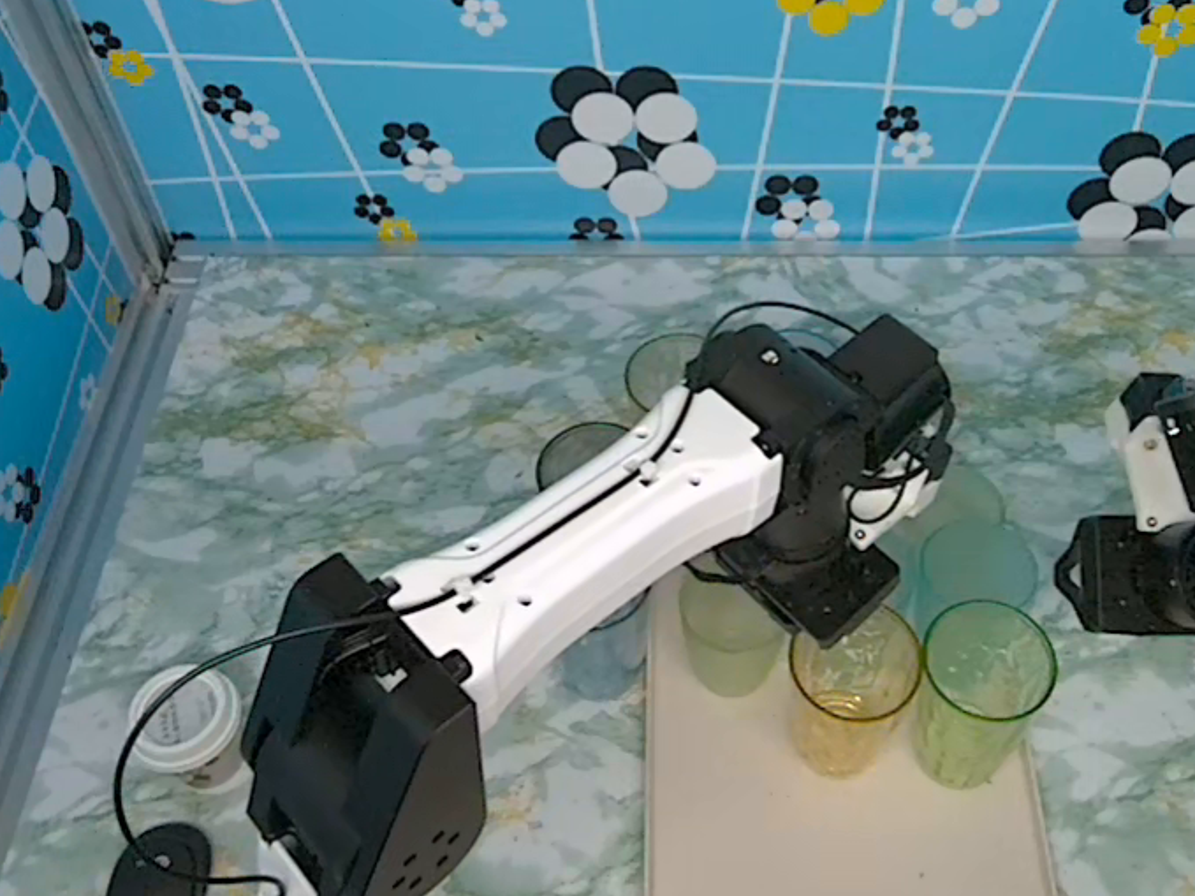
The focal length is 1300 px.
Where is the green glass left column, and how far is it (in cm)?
(977, 653), 84.5 cm
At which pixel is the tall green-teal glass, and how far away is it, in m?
(986, 558), 0.883 m
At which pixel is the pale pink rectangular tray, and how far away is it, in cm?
(792, 891), 84.4 cm
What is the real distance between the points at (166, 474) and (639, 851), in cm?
50.9
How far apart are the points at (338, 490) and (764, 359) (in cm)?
57.0
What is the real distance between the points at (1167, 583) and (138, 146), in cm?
96.1
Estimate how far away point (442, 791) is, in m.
0.50
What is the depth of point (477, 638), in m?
0.50
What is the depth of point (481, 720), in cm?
51.4
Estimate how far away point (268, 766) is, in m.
0.53
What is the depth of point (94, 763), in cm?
92.1
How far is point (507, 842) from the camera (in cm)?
88.0
